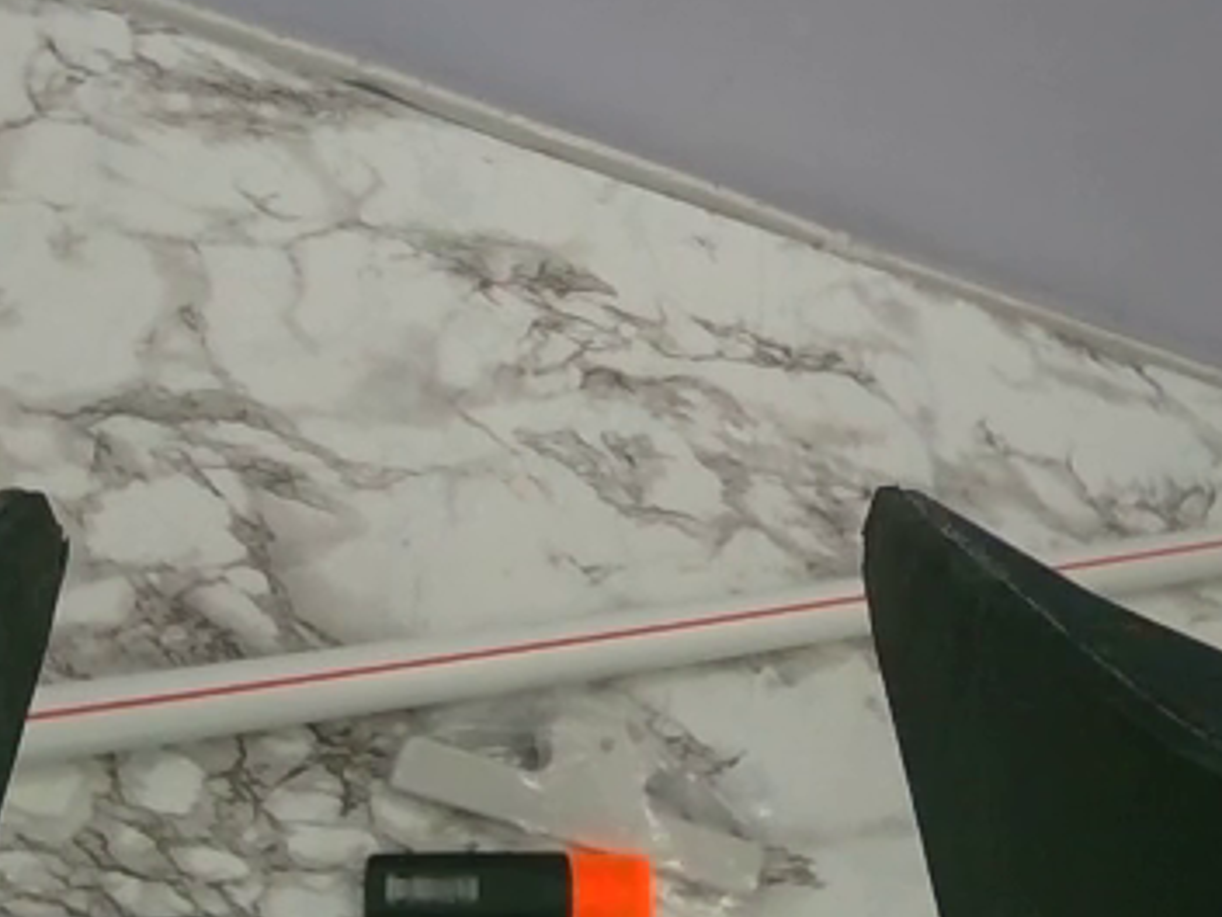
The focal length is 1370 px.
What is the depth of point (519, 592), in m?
0.557
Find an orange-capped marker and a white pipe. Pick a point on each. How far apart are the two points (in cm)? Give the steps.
Orange-capped marker: pixel (546, 890), depth: about 48.2 cm
White pipe: pixel (88, 717), depth: about 45.5 cm
Difference across the image: about 16.9 cm
Depth difference = 48.2 - 45.5 = 2.7 cm
Straight-line distance = sqrt(difference across the image^2 + depth difference^2) = sqrt(16.9^2 + 2.7^2) = 17.1 cm
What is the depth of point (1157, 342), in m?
0.777
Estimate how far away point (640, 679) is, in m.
0.553
